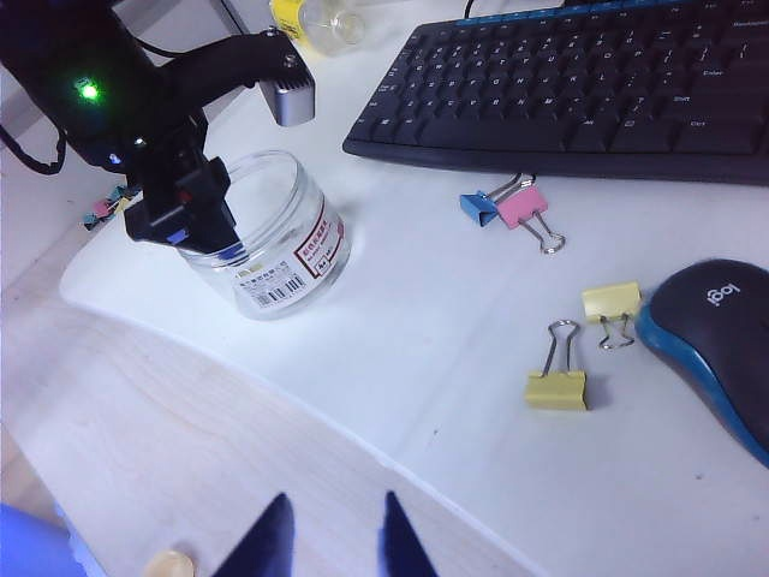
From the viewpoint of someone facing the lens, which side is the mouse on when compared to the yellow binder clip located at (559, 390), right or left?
left
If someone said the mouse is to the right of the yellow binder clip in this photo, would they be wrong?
no
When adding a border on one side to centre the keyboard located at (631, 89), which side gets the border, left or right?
right
